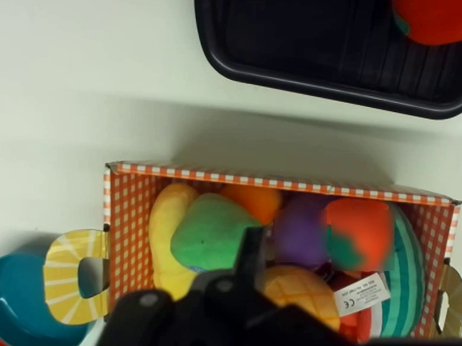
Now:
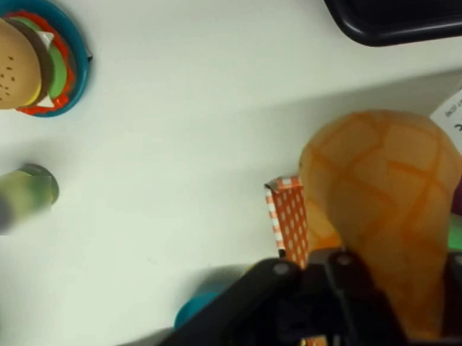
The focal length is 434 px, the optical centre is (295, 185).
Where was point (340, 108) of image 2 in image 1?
[194, 120]
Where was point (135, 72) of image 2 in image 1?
[8, 29]
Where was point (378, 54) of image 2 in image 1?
[235, 86]
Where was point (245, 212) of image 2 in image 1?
[85, 189]
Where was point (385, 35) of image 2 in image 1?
[241, 73]
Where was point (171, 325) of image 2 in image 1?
out of view
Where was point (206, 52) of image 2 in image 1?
[84, 33]
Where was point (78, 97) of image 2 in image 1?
out of view
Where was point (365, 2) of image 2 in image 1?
[234, 39]
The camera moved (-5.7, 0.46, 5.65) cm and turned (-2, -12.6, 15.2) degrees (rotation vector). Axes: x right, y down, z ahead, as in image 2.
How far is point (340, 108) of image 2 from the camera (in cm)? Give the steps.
In image 1: (194, 120)
Lens distortion: small
With the camera's turn undone = (194, 120) rotated by (2, 12.6, -15.2) degrees = (275, 122)
Disparity in x = 275 - 340 = -65 px
Pixels from centre = 275 - 295 = -20 px
Depth = (focal length * move right - pixels from centre * move ahead) / disparity = (434 * (-5.7) - (-20) * 5.65) / (-65) = (-2473.8 - (-113)) / (-65) = -2360.8 / (-65) = 36.3 cm
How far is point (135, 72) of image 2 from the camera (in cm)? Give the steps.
In image 1: (8, 29)
Lens distortion: small
With the camera's turn undone = (8, 29) rotated by (2, 12.6, -15.2) degrees = (99, 92)
Disparity in x = 99 - 135 = -36 px
Pixels from centre = 99 - 295 = -196 px
Depth = (focal length * move right - pixels from centre * move ahead) / disparity = (434 * (-5.7) - (-196) * 5.65) / (-36) = (-2473.8 - (-1107.4)) / (-36) = -1366.4 / (-36) = 38.0 cm
